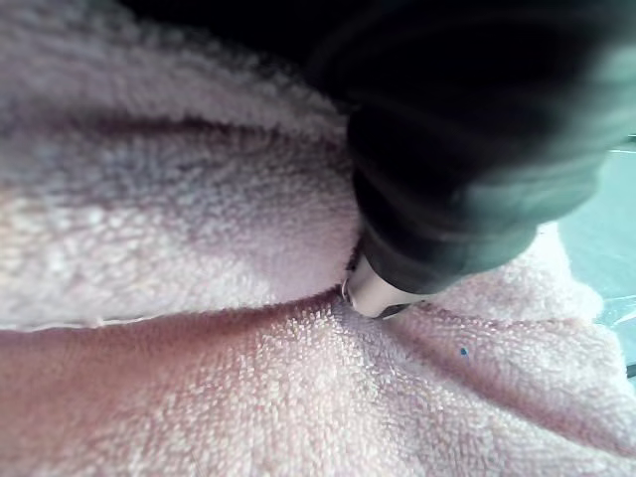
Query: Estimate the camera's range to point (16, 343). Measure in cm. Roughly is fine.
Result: 9cm
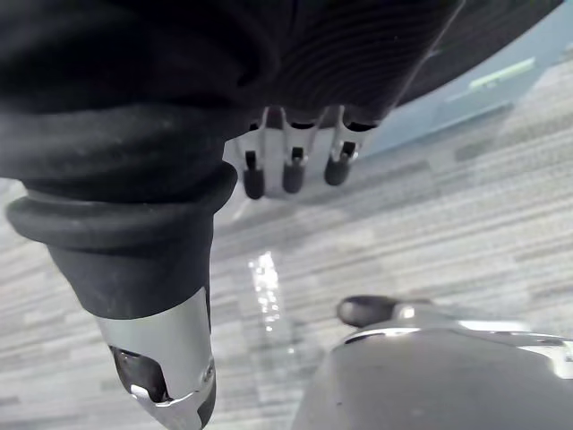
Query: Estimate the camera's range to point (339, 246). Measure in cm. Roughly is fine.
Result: 60cm
